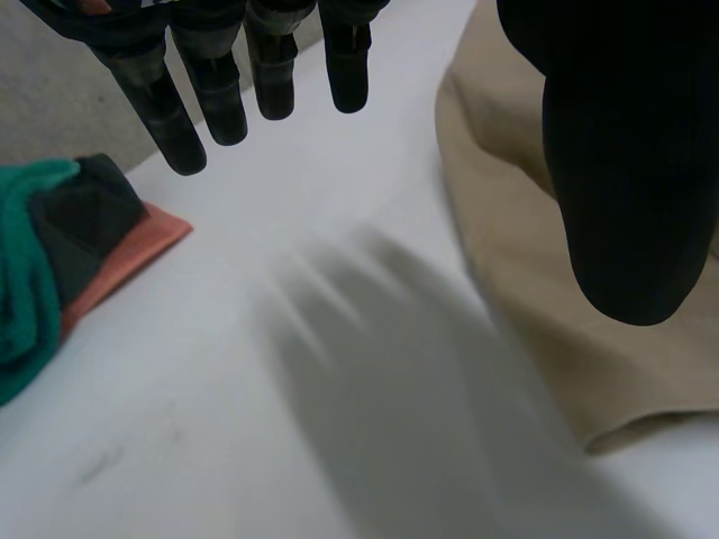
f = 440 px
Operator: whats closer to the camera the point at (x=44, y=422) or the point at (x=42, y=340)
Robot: The point at (x=44, y=422).
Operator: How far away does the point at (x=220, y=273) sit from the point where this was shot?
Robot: About 31.1 cm.
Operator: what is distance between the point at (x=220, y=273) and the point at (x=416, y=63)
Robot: About 28.4 cm.
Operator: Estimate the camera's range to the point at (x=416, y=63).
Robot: About 43.2 cm.
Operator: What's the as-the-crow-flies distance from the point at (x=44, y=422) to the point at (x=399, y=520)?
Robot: About 24.7 cm.
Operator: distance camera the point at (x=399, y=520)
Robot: About 15.0 cm.
